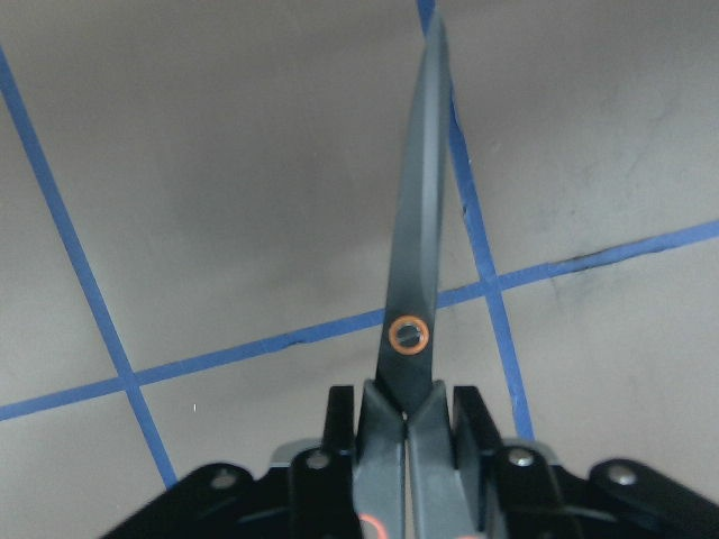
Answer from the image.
1. Estimate how far from the lens point (670, 372) is.
Options: 3.2 inches | 6.5 inches | 13.2 inches
13.2 inches
2. What depth would a depth sensor at the camera report for point (58, 249)?
Options: 22.7 inches | 12.7 inches
12.7 inches
3. Tell me how far into the scene point (560, 217) sits, measured from the camera.
Options: 8.7 inches | 4.3 inches | 6.1 inches | 12.3 inches
12.3 inches
4. Find the real distance, not the image one, between point (670, 372) and point (3, 167).
Options: 17.1 inches | 37.2 inches
17.1 inches
